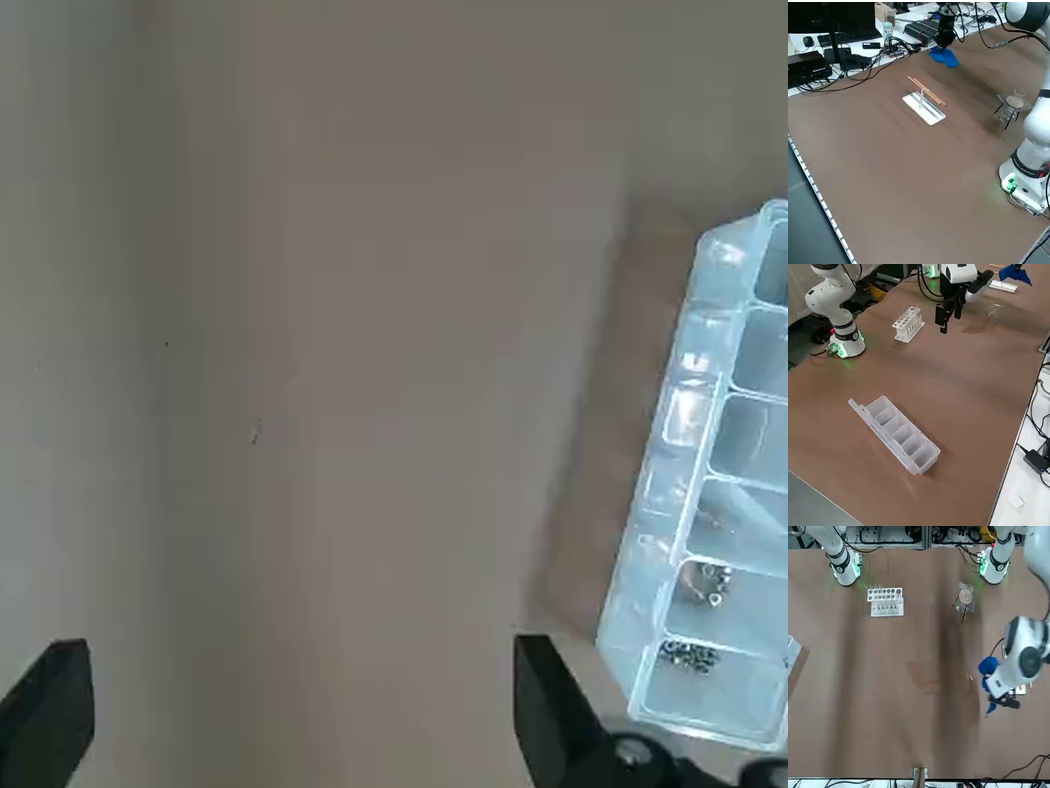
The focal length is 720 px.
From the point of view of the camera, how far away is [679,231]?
0.554 metres

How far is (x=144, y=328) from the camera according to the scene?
1.779 ft

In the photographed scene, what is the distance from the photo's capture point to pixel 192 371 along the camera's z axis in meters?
0.548

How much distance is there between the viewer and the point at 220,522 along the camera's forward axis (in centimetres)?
56.3

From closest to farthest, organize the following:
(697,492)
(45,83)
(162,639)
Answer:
(697,492), (45,83), (162,639)

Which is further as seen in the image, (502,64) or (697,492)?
(502,64)

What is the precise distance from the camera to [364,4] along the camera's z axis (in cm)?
52.3

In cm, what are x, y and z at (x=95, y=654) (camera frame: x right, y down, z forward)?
(-24.5, 21.3, 57.1)

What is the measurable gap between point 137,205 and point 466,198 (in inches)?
9.82

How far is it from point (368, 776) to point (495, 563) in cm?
20.9

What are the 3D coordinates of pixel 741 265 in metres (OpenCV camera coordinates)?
(0.228, -0.085, 0.484)

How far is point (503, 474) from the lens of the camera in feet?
1.870

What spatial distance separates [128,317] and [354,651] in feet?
1.057

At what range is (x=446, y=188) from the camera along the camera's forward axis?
1.776 ft

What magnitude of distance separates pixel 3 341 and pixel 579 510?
1.548 ft

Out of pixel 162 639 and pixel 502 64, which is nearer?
pixel 502 64

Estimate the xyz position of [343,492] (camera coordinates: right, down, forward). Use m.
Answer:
(-0.041, 0.078, 0.566)

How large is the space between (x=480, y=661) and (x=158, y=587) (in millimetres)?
268

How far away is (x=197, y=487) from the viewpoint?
1.834ft

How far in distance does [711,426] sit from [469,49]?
0.319 m

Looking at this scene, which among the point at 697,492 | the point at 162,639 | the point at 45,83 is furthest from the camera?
the point at 162,639

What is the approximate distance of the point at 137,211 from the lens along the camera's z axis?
0.532m

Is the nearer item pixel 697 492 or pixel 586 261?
pixel 697 492
